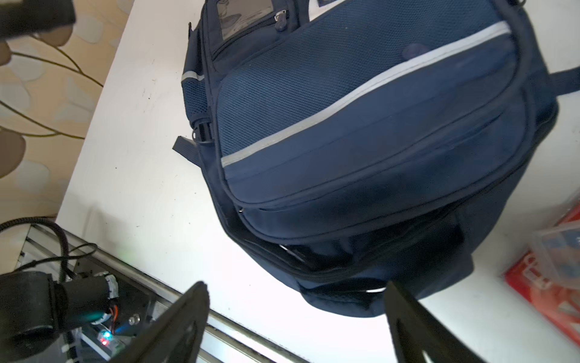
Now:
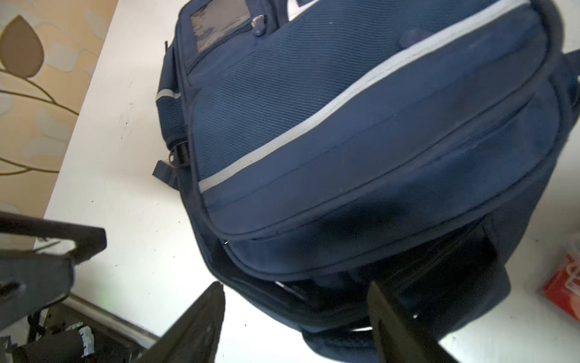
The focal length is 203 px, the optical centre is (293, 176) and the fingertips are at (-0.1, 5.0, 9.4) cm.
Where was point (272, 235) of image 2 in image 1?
[281, 208]
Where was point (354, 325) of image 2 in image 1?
[342, 283]
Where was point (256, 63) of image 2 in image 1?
[277, 57]
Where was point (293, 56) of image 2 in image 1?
[310, 55]
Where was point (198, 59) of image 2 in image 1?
[223, 46]
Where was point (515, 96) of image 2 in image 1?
[482, 110]
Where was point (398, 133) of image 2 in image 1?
[390, 133]
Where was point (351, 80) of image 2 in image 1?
[359, 82]
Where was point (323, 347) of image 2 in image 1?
[315, 300]
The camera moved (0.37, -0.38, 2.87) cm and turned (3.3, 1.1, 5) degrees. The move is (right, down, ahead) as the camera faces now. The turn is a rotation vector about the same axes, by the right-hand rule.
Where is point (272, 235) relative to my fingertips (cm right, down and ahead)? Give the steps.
Match in image 1: (281, 208)
Lens distortion: small, but non-square pixels can throw off triangulation
Depth ≈ 13.7 cm
Right of the camera ≈ -1.4 cm
Down from the camera ≈ 3.7 cm
From the fingertips = (right, down, depth) - fingertips = (-1.4, 3.7, 13.7) - (-0.1, 5.0, 9.4) = (-1.3, -1.3, 4.3) cm
Between the fingers? no
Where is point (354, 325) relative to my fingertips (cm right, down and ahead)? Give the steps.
Match in image 1: (342, 283)
Lens distortion: small
Without the rotation = (342, 283) rotated by (-3.3, -1.1, -5) degrees = (349, 293)
Shift in y = 293 - 325 = -32 px
Pixels from centre = 293 - 176 = 117 px
Depth = (focal length × move down - pixels from centre × move ahead) / shift = (203 × (-0.38) - 117 × 2.87) / (-32) = (-77.14 - 335.79) / (-32) = -412.93 / (-32) = 12.9 cm
Right of the camera ≈ 3.9 cm
Down from the camera ≈ 8.8 cm
From the fingertips = (right, down, depth) - fingertips = (3.9, 8.8, 12.9) - (-0.1, 5.0, 9.4) = (4.0, 3.8, 3.5) cm
Between the fingers? no
